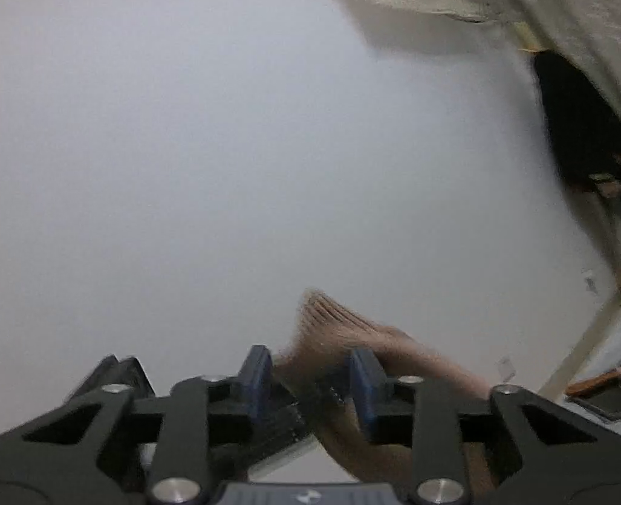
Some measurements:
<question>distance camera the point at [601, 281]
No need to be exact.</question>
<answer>2.1 meters</answer>
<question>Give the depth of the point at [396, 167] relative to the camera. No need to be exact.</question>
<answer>1.5 meters</answer>
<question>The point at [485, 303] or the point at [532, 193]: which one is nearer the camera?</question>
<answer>the point at [485, 303]</answer>
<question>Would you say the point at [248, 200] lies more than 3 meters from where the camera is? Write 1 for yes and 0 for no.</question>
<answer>0</answer>
